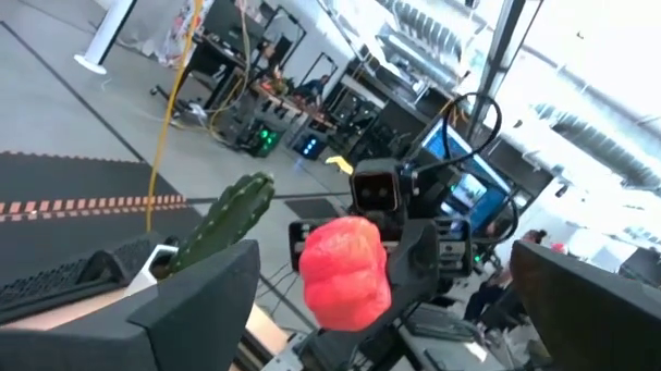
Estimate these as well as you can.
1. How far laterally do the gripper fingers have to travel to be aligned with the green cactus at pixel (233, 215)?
left: 17.5 centimetres
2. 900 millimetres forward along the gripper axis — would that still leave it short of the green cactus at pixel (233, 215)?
no
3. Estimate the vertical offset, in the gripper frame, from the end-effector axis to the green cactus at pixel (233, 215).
down: 13.4 centimetres
